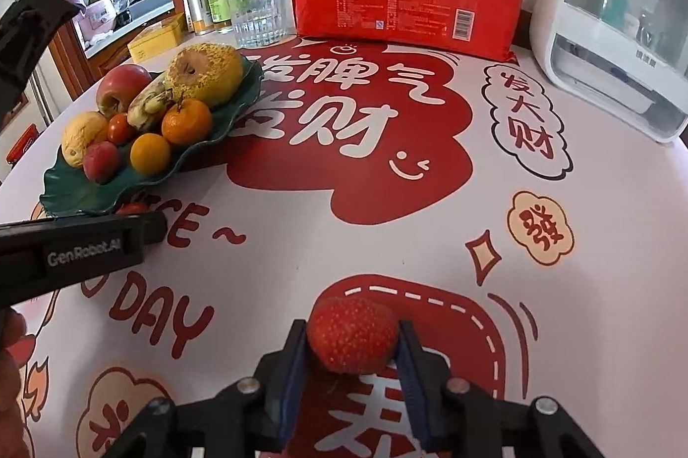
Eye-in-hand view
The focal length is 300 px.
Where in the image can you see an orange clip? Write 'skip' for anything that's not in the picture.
skip
Where in the image can you see a red bumpy strawberry-like fruit? Write 'skip' for anything that's not in the picture.
(353, 334)
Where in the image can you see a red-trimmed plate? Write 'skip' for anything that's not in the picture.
skip
